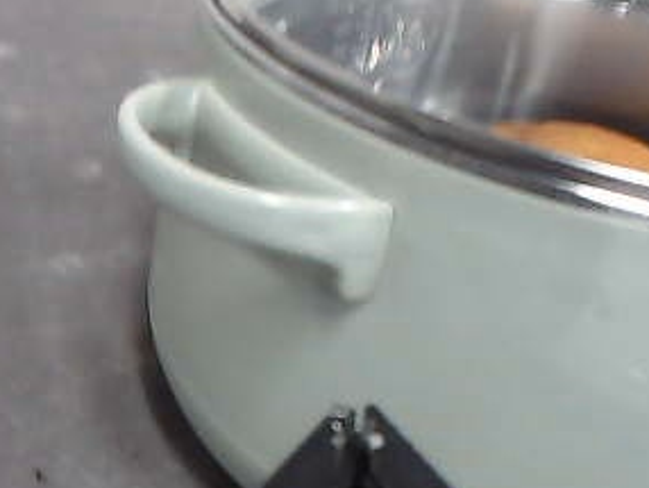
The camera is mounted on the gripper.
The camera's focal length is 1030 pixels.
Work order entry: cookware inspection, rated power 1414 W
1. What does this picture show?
It shows a close view of a pale green pot-like vessel with a side handle and a metal rim, with black gripper tips in front of it.
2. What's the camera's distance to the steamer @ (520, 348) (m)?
0.221 metres
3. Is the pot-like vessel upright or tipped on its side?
Upright
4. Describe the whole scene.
A pale green pot-like vessel with a looped side handle and a shiny metal rim sits on a grey surface. Part of a rounded orange-brown item shows near the rim at the upper right. The black tips of a gripper are at the bottom edge.
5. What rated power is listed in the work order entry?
1414 W
